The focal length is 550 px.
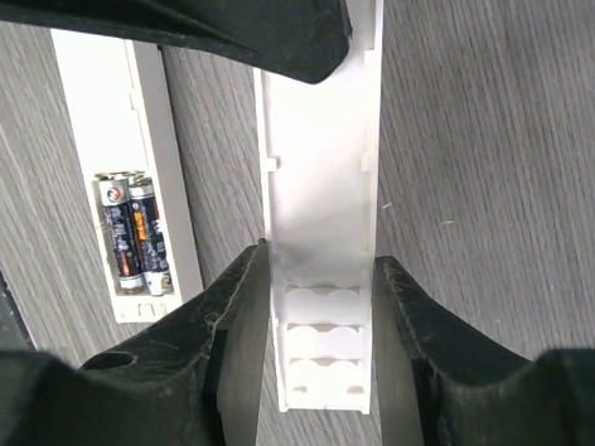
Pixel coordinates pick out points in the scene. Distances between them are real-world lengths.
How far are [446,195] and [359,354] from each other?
0.067 meters

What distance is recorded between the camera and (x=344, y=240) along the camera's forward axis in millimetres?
144

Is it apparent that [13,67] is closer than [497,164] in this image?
No

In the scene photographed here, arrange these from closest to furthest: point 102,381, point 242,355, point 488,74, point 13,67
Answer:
point 102,381 → point 242,355 → point 488,74 → point 13,67

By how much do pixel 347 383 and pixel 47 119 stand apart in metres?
0.156

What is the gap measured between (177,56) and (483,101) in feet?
0.366

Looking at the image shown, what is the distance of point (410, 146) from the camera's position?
19.1 cm

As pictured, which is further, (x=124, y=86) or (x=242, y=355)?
(x=124, y=86)

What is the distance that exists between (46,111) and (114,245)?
0.063 m

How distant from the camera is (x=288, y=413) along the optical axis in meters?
0.239

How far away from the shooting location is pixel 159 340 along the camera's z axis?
0.085 meters

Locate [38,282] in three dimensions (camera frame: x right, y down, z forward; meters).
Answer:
(-0.114, 0.026, 0.249)

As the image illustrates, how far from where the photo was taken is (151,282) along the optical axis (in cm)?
20.8

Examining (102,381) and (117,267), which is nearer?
(102,381)

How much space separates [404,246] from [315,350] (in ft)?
0.198

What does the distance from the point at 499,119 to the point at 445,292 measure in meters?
0.068

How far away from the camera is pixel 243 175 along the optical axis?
0.210m

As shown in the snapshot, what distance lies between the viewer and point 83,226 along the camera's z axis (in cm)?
23.4

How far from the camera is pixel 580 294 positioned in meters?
0.193

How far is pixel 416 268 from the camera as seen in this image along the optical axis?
0.205 metres

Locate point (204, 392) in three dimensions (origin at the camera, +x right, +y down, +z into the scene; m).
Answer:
(-0.010, 0.019, 0.062)

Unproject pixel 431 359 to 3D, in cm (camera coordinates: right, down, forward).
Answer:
(1.8, 1.8, 7.3)

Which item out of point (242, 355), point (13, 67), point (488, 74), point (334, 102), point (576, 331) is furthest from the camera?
point (13, 67)
